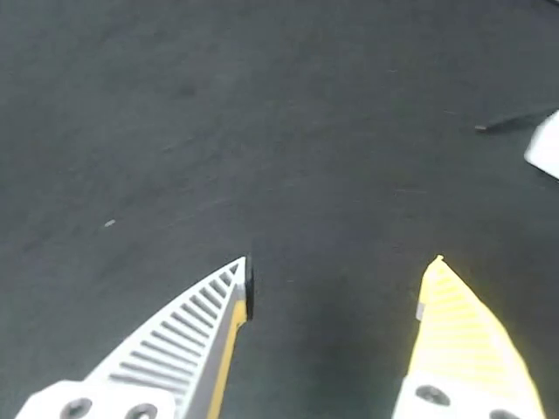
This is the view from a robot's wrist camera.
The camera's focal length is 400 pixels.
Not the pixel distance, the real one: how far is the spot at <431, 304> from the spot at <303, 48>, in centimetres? 17 cm
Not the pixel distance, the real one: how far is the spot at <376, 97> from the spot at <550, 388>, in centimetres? 17 cm
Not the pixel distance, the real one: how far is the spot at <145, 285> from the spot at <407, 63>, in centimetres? 19 cm
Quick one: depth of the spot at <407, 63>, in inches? 9 in
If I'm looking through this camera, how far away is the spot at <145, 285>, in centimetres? 18 cm
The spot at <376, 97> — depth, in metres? 0.22 m
